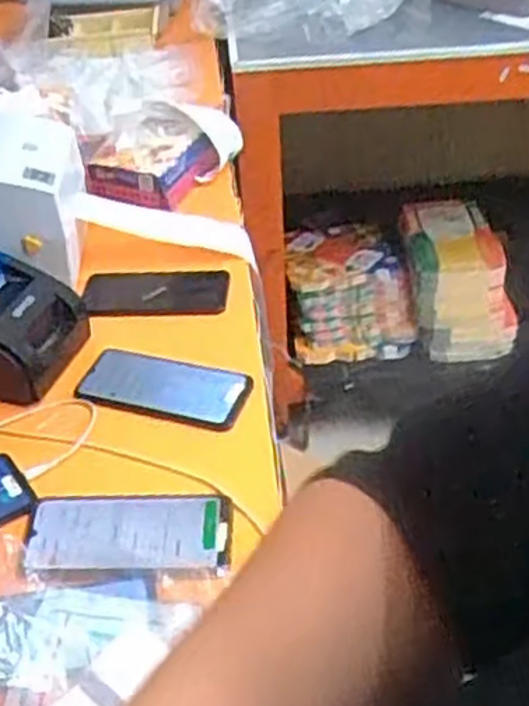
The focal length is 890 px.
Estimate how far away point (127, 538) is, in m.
0.722
